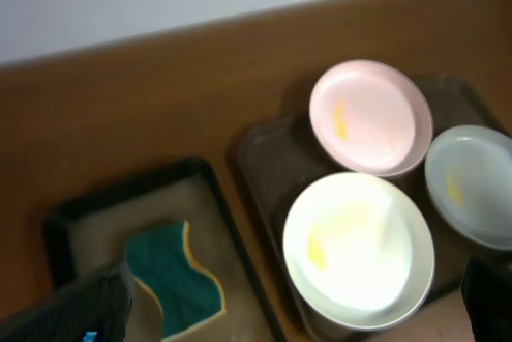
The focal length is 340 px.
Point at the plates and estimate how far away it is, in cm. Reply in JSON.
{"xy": [358, 251], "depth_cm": 42.3}
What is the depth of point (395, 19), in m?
0.653
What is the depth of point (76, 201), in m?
0.406
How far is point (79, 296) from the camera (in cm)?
7.3
